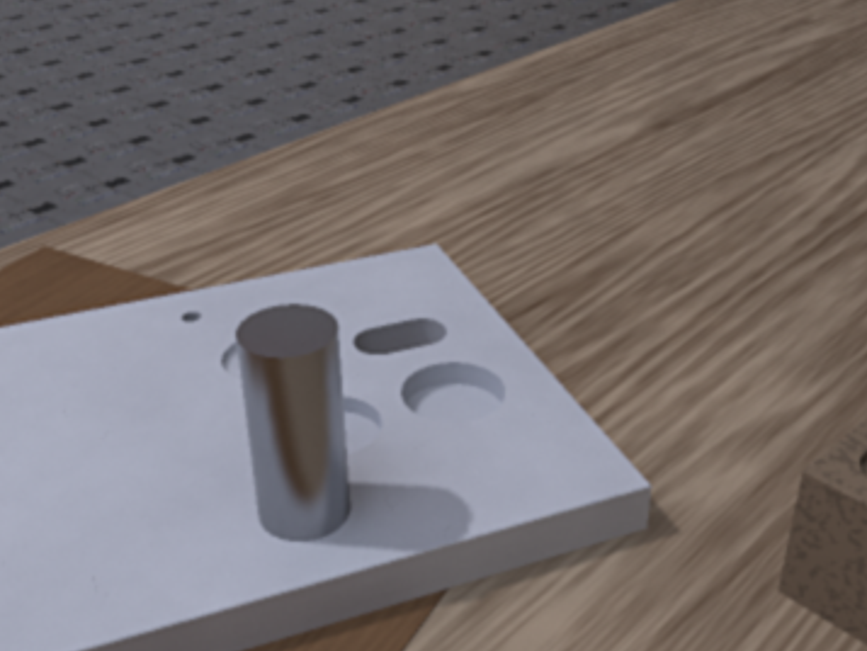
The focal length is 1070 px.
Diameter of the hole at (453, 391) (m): 0.040
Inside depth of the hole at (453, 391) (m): 0.010
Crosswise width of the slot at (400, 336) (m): 0.022
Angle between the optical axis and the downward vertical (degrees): 59
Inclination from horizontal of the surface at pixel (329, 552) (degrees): 0
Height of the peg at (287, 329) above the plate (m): 0.070
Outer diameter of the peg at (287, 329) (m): 0.030
